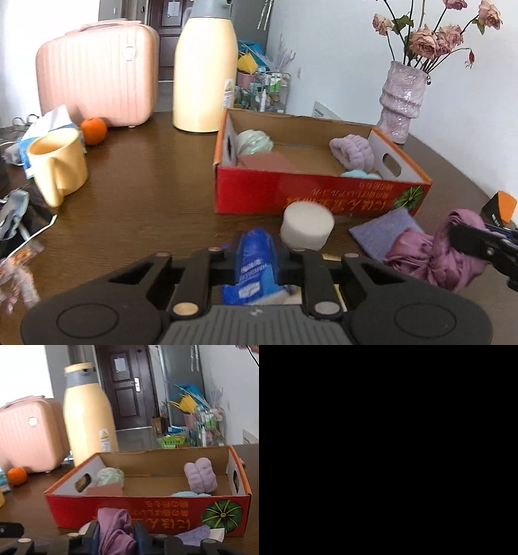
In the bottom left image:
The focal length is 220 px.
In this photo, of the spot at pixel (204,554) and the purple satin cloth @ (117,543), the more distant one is the purple satin cloth @ (117,543).
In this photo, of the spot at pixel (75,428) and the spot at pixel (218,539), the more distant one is the spot at pixel (75,428).
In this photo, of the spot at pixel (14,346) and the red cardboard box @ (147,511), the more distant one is the spot at pixel (14,346).
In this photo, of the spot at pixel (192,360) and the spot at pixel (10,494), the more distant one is the spot at pixel (192,360).
